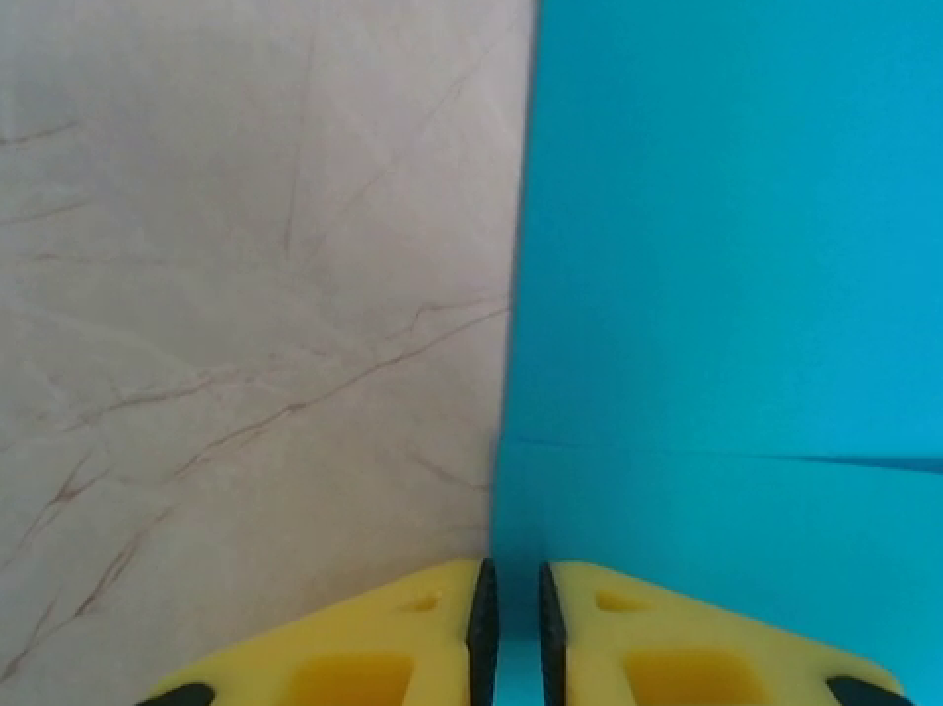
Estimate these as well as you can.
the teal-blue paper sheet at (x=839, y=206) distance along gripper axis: 0.027 metres
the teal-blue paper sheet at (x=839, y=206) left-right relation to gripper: right
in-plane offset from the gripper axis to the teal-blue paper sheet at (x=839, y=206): right by 0.042 metres / up by 0.041 metres
